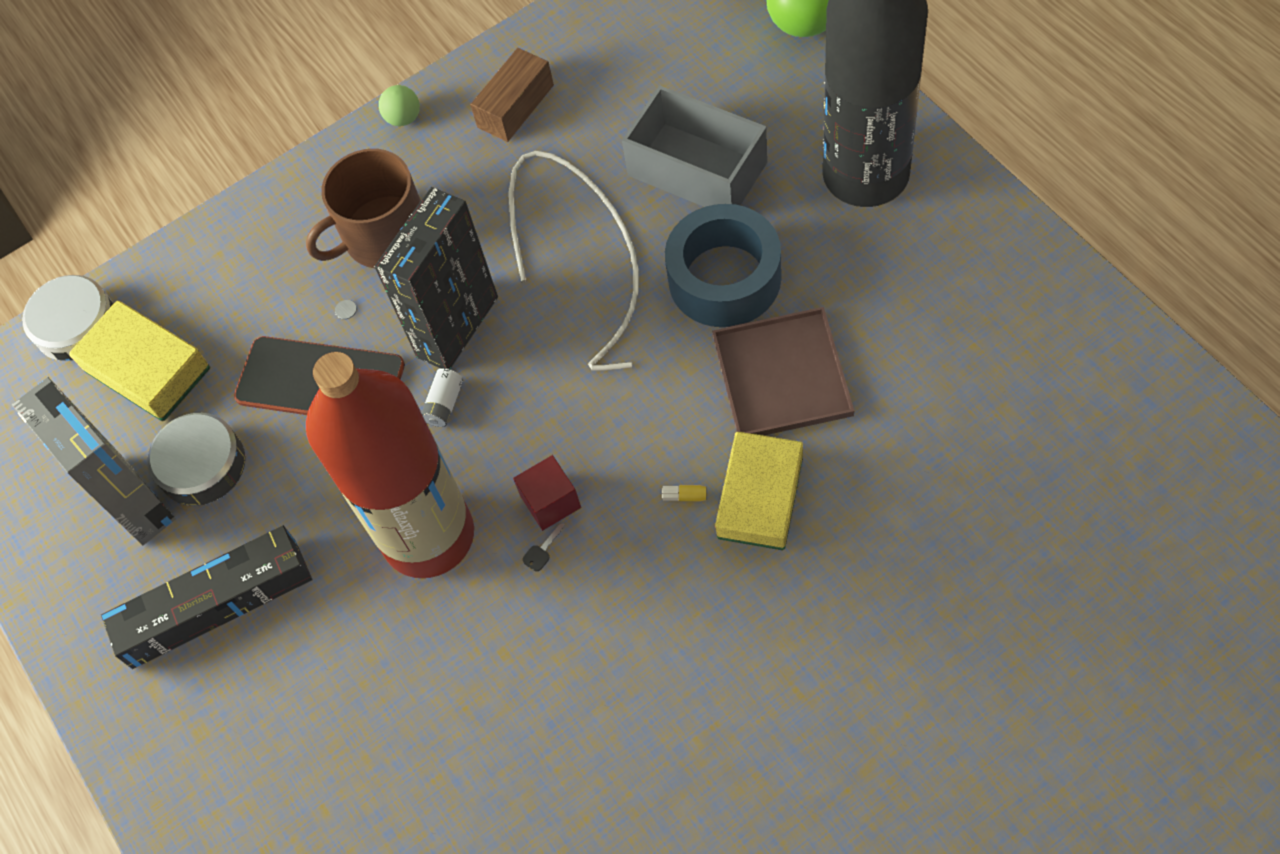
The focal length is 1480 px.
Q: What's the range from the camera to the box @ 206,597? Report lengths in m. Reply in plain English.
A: Measured from the camera, the box @ 206,597 is 1.31 metres away.
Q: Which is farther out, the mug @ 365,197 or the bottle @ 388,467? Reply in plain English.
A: Seen from the camera, of the mug @ 365,197 and the bottle @ 388,467 the further one is the mug.
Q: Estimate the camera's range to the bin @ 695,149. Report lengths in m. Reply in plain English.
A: From the viewpoint of this photo, the bin @ 695,149 is 1.53 metres away.
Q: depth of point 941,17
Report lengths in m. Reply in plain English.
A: The photo places point 941,17 at a depth of 2.62 metres.
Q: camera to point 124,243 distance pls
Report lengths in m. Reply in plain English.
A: Measured from the camera, point 124,243 is 2.56 metres away.
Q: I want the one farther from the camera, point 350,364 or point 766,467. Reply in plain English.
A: In this photo, of point 350,364 and point 766,467, the more distant one is point 766,467.
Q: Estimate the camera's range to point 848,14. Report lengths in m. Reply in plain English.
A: From the viewpoint of this photo, point 848,14 is 1.27 metres away.
